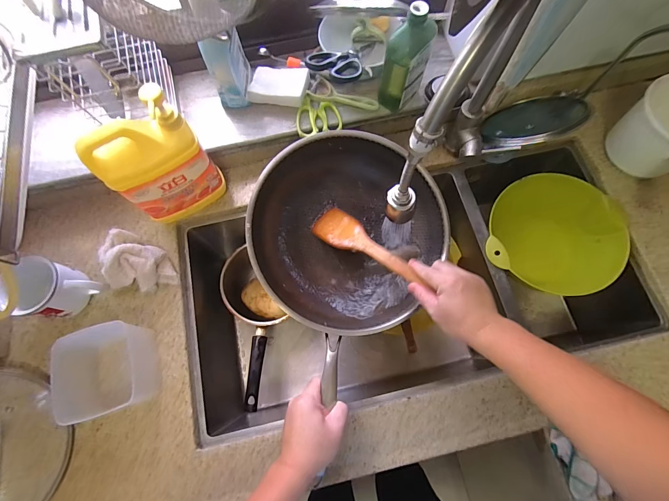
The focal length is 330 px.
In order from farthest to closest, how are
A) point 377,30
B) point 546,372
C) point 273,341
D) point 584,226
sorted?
point 273,341, point 584,226, point 377,30, point 546,372

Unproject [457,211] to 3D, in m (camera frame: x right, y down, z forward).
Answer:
(0.263, -0.085, 0.711)

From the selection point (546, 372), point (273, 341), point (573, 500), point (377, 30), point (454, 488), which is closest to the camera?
point (546, 372)

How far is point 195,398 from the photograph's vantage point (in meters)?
0.55

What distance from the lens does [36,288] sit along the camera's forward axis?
0.50m

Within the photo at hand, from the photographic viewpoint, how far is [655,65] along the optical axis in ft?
2.17

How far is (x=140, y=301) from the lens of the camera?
58.9 centimetres

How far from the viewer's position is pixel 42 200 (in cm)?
62.2

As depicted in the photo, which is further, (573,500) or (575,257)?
(575,257)

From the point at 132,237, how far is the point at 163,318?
16.5 centimetres

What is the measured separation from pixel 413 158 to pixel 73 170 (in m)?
0.60

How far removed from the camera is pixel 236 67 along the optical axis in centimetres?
56.8

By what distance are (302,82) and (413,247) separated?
0.36m

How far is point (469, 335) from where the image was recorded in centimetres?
40.9

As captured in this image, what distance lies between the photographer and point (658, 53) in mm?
650

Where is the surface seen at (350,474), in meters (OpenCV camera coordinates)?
(0.025, 0.340, 0.500)

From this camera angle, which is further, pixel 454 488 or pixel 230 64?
pixel 454 488

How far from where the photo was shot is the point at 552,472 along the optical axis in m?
0.52

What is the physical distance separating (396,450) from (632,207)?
0.62m

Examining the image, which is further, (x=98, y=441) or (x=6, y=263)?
(x=98, y=441)

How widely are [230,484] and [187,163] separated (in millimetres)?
495

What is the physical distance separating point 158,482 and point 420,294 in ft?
1.59

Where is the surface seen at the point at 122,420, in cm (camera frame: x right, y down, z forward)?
(-33.7, 27.2, 52.7)
